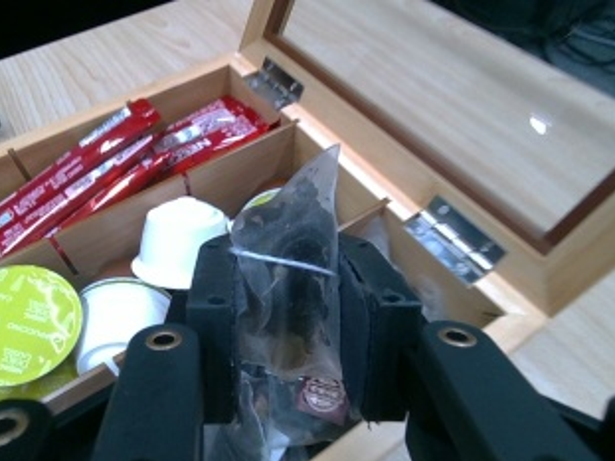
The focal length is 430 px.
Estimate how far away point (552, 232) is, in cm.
16.1
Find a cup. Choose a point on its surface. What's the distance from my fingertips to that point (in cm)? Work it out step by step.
Where the fingertips would meet: at (280, 262), depth ≈ 11.2 cm
Cup: at (184, 222), depth ≈ 19.6 cm
Ahead = object depth - fingertip depth = 19.6 - 11.2 = 8.4 cm
Right of the fingertips ≈ -3.7 cm
Down from the fingertips ≈ -1.3 cm
Total distance = √(ahead² + right² + down²) = √(8.4² + (-3.7)² + (-1.3)²) = 9.3 cm
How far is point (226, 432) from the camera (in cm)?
16.2
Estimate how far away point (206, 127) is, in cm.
26.1
